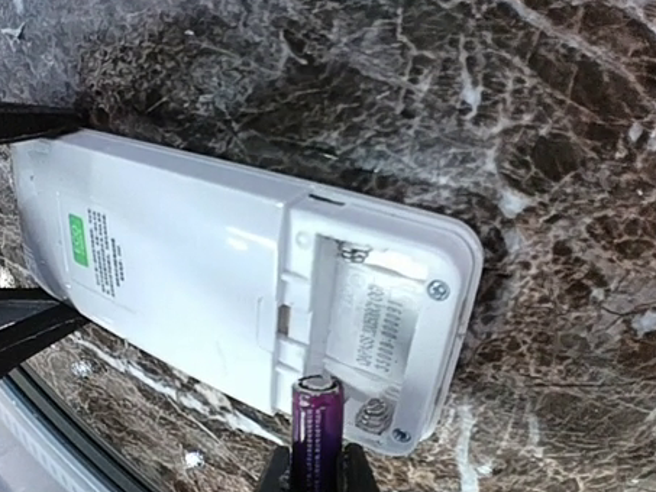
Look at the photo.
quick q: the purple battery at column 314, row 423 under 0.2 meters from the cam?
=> Yes
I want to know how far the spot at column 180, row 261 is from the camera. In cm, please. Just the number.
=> 10.7
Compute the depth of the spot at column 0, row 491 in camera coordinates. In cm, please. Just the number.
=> 50.3
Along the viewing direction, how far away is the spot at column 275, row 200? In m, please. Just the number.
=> 0.091
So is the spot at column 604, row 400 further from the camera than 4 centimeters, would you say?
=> Yes
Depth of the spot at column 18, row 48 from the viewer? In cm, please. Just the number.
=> 13.7
